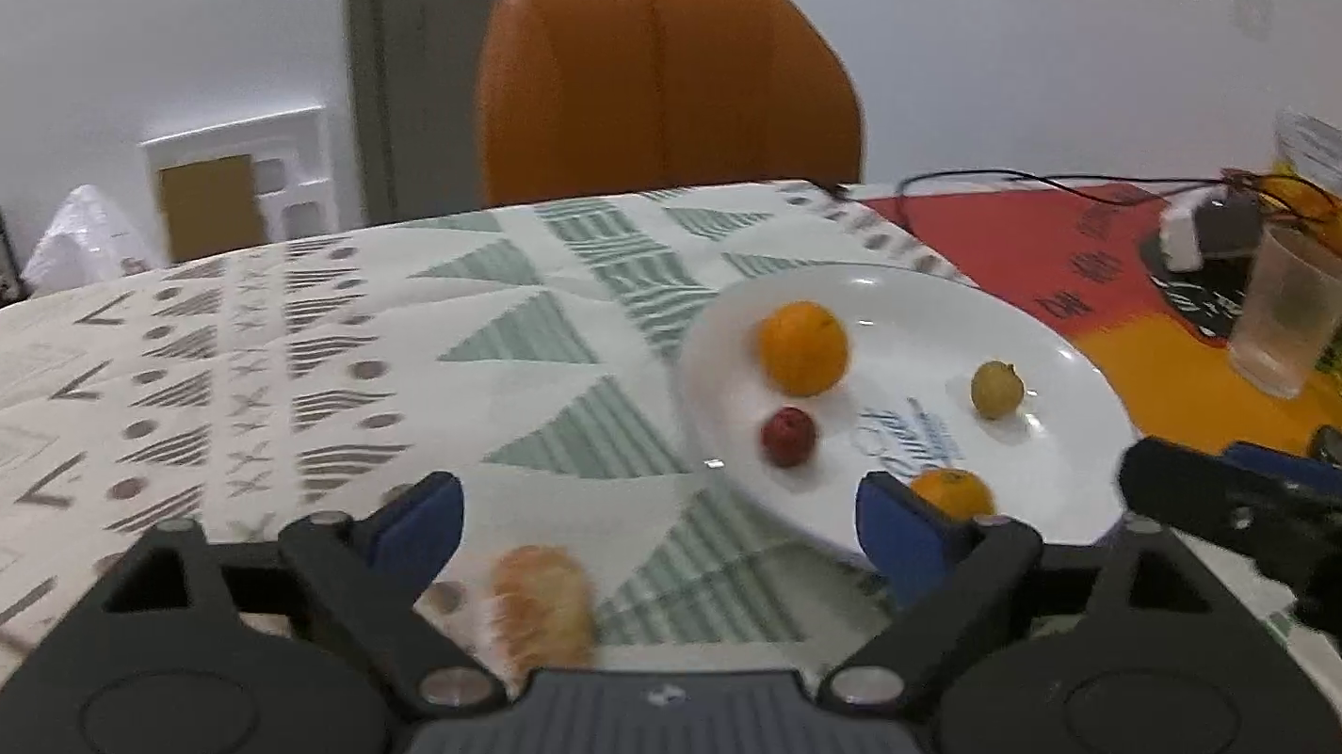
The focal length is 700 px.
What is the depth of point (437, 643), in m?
0.066
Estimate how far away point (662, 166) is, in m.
0.802
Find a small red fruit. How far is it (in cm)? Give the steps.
Position in the image: (787, 436)
Edge pixels: (789, 407), (789, 467)
Size in the image = 467 - 407 = 60 px
True size ≈ 2.5 cm
Depth = focal length × true size / size in the image = 700 × 2.5 / 60 = 29.2 cm
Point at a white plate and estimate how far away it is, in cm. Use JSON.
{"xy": [902, 415], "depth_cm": 31.3}
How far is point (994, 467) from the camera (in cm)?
28.2
